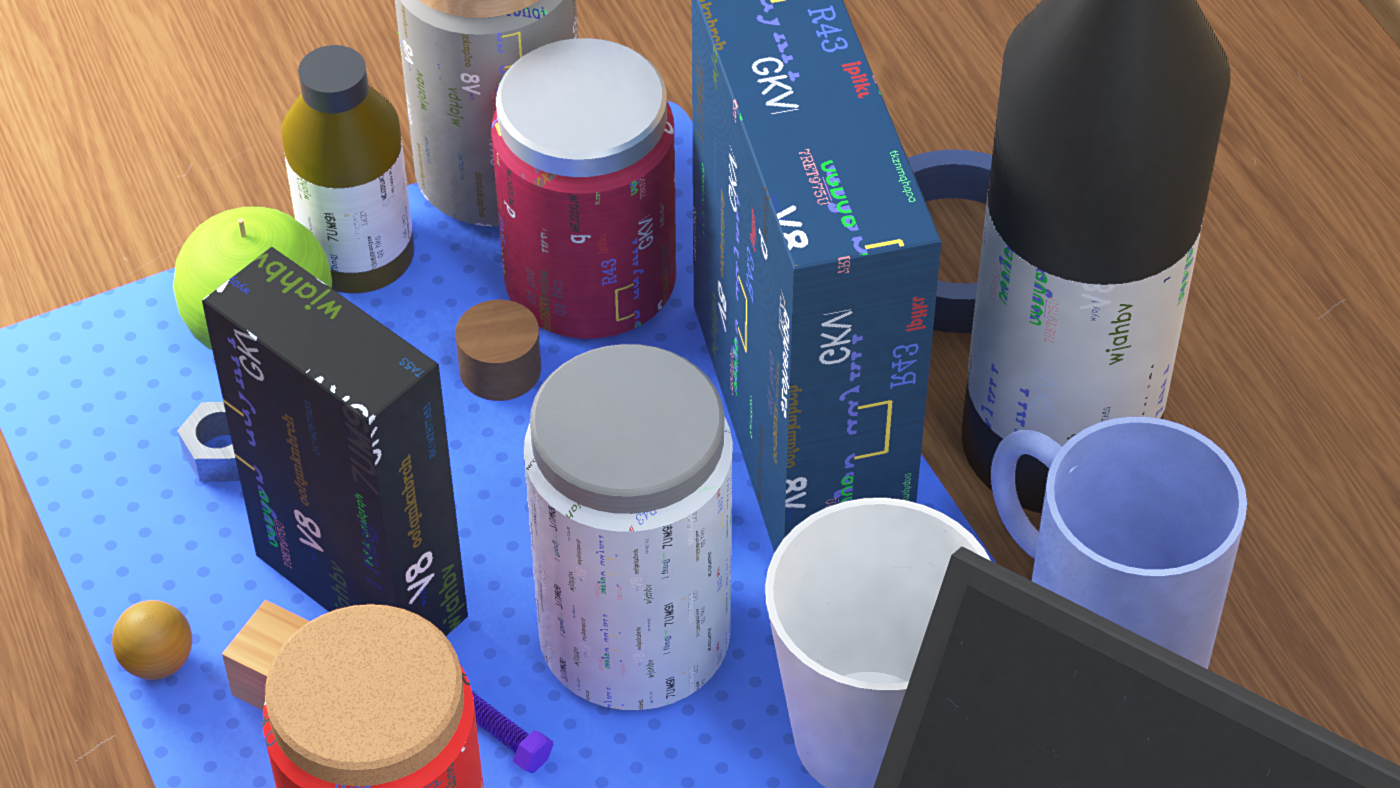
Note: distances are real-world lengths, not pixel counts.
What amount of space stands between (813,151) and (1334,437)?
31.7cm

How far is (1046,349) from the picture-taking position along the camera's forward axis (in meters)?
1.162

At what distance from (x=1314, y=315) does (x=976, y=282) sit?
15.8cm

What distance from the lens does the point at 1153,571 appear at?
1.093m

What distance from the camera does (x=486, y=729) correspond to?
1168 mm

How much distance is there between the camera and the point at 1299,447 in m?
1.269

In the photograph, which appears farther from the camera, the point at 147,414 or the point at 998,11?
the point at 998,11

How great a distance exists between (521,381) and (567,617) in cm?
17.5

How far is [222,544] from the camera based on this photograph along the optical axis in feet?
4.054

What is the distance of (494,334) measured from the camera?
1276 mm

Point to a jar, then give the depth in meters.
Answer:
(630,525), 1.076 meters

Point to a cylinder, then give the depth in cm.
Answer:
(498, 350), 127.0 cm

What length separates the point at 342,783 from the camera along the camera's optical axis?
101.3 centimetres

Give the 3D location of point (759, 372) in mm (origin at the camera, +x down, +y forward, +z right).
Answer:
(-9, 1181, 25)

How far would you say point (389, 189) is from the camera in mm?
1287

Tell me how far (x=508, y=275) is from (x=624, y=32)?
0.639ft

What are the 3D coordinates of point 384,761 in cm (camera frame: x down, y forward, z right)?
(13.1, 100.6, -11.3)

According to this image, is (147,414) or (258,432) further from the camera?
(147,414)

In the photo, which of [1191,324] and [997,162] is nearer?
[997,162]
